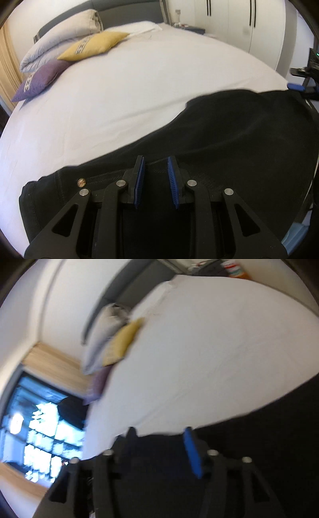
I want to know how far the point at (190,37) is from the camera. around 69.4 cm
Seen from the camera, which is farther off, the white bed at (129,83) or the black pants at (229,129)? the white bed
The point at (113,93) closer than 20 cm to the lens? nope
camera to the point at (255,102) distance pls around 20.1 cm
Which is closer to where the photo was taken from, the point at (189,44) or the point at (133,208)? the point at (133,208)
